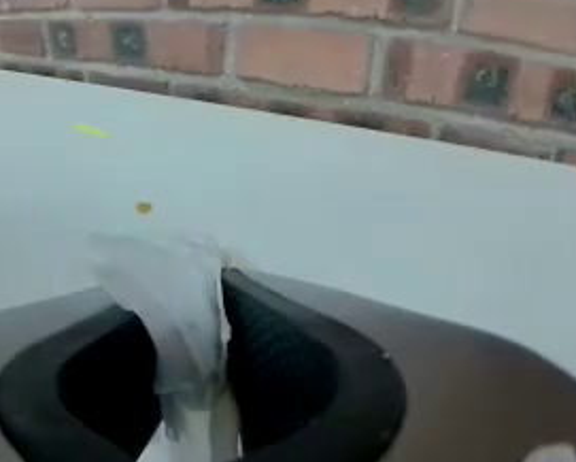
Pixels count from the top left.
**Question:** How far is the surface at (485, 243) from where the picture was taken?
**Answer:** 18.6cm

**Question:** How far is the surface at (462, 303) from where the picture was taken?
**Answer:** 15.8cm

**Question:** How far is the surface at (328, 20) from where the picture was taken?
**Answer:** 21.0cm

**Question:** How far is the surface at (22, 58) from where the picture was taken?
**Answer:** 27.9cm

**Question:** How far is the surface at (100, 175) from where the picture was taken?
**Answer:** 18.4cm

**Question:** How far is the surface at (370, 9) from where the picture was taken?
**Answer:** 20.0cm

